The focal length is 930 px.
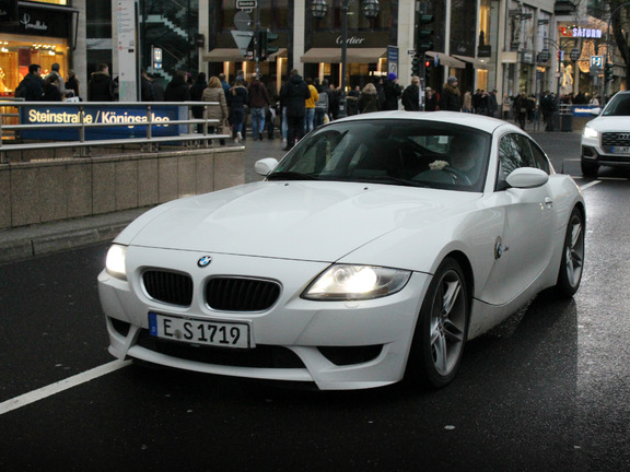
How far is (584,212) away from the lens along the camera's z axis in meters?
7.16

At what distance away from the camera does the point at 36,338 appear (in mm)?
5713

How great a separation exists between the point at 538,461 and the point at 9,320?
3.85 metres

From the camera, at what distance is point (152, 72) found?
172ft

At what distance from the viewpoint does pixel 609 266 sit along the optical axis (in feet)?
27.6

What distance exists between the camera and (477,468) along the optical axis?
3.63 m

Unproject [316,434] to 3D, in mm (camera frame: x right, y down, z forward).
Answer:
(7, 846, 3979)

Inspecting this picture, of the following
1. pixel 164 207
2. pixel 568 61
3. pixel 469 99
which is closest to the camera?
pixel 164 207

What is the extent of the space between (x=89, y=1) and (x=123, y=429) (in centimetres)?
4992

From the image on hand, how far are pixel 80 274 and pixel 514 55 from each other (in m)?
54.4

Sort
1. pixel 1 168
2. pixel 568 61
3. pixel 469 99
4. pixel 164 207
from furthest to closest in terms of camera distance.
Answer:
pixel 568 61 > pixel 469 99 > pixel 1 168 > pixel 164 207

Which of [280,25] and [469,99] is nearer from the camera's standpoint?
[469,99]

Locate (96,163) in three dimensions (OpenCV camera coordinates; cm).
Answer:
(-251, -84, 1075)

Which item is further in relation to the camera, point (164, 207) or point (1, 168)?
point (1, 168)

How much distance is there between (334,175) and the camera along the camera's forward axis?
18.3 ft

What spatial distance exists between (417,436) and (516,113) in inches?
1575

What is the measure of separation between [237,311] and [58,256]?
5.22m

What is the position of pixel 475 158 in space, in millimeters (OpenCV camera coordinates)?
(952, -458, 5539)

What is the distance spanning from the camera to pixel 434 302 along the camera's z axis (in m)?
4.46

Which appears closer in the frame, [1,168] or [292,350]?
[292,350]

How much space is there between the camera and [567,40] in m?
72.2

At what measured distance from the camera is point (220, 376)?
13.8ft

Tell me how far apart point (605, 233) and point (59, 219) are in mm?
6122
